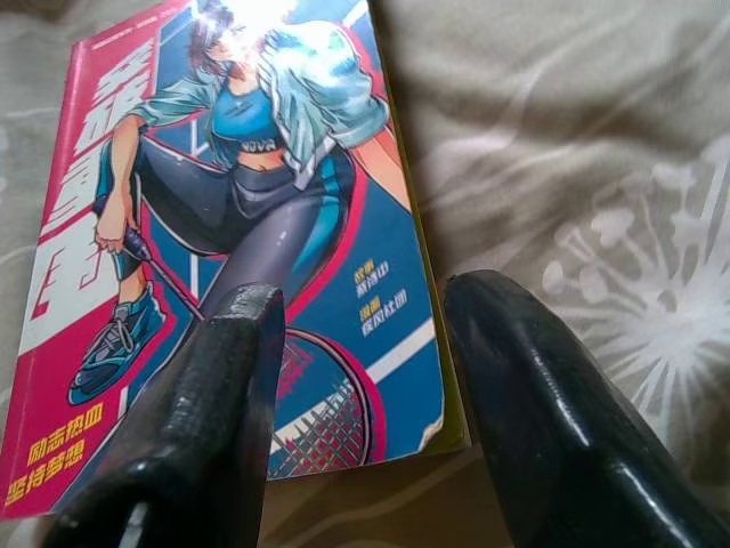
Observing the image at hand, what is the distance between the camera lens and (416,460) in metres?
0.12

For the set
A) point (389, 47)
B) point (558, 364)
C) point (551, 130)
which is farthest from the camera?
point (389, 47)

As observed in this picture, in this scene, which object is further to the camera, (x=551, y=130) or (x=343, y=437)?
(x=551, y=130)

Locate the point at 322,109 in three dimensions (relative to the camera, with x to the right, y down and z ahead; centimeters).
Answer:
(-1.4, -5.2, 14.8)

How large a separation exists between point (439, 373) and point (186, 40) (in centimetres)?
17.3

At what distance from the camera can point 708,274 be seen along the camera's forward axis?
0.364 ft

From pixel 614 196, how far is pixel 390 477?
3.77 inches

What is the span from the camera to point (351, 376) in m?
0.11

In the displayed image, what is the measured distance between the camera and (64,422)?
0.465 ft

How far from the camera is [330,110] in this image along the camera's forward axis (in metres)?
0.15

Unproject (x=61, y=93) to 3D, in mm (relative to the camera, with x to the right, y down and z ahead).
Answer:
(-149, -87, 225)

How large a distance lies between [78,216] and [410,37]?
0.14m

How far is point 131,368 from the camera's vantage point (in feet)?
0.46

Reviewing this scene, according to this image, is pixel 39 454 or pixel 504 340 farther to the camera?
pixel 39 454

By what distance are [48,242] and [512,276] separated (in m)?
0.17

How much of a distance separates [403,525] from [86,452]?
0.310 feet

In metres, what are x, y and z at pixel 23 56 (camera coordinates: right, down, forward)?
(-0.178, -0.112, 0.240)

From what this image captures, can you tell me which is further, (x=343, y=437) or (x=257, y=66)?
(x=257, y=66)

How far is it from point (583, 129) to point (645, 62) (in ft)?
0.08

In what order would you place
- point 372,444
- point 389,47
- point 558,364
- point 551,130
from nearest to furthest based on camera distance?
1. point 558,364
2. point 372,444
3. point 551,130
4. point 389,47

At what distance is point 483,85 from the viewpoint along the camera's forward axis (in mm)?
148

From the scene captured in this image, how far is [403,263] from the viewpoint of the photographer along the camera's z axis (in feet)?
0.39

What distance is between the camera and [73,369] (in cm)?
14.8
